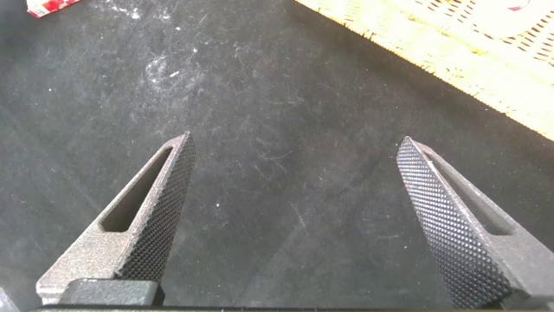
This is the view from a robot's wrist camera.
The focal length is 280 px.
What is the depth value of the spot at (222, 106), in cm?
30.3cm.
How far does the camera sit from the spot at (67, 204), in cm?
32.3cm.
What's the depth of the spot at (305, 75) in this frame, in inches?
11.4in.
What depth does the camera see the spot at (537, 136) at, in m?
0.238m.
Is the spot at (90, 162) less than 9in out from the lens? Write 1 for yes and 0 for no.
0
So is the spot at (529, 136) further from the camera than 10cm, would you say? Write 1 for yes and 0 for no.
1
